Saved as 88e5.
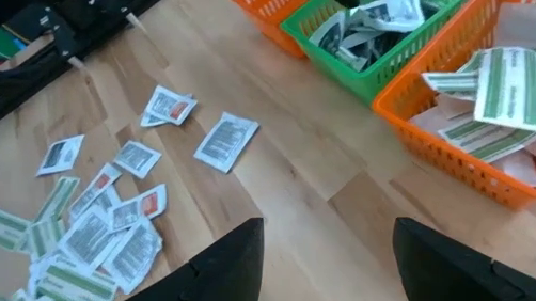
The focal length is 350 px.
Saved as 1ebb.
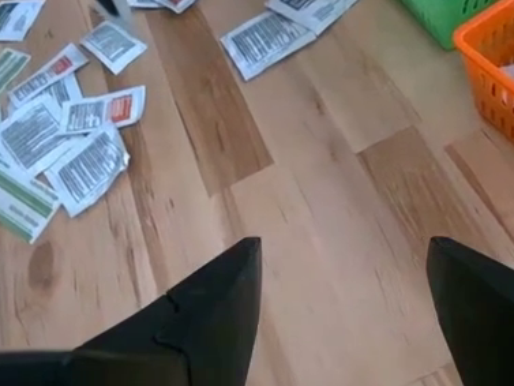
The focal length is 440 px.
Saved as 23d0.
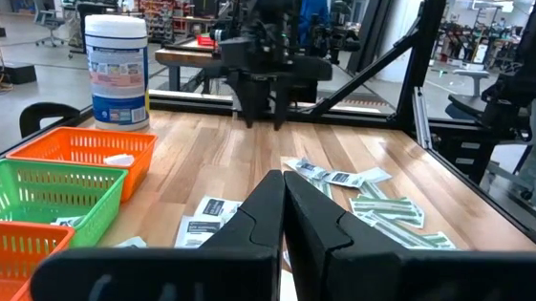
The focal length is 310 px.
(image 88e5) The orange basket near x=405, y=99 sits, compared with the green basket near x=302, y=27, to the right in the photo.
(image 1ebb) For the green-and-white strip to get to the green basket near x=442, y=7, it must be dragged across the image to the right.
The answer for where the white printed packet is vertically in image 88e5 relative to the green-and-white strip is up.
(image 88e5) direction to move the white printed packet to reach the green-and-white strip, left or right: left
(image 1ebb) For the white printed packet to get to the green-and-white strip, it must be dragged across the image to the left.
